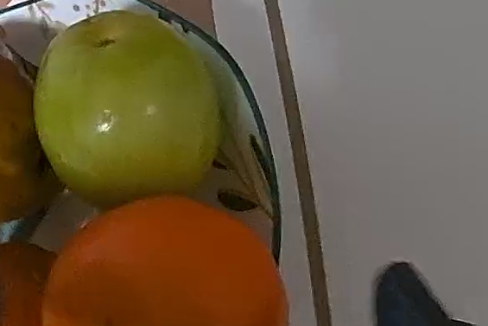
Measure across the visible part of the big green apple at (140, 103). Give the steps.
Actual size ≈ 5.1 cm
Opposite edges: (35, 119), (220, 92)
Size in pixels = √((220 − 35)² + (119 − 92)²) = 187 px
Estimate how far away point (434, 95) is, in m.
0.166
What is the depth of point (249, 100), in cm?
15.4
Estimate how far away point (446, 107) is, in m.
0.163
